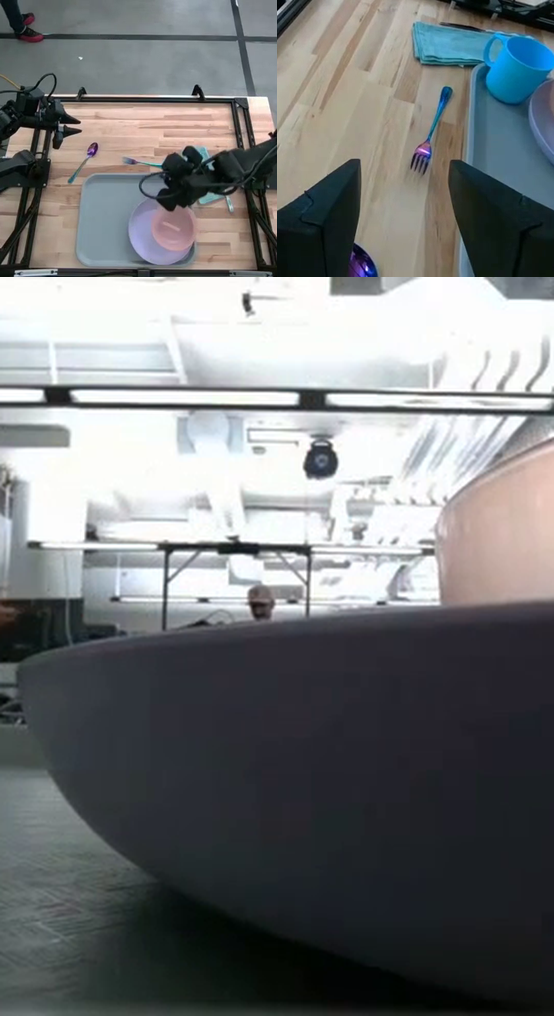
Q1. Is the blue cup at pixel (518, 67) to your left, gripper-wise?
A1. no

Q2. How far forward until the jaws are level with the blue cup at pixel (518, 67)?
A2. 340 mm

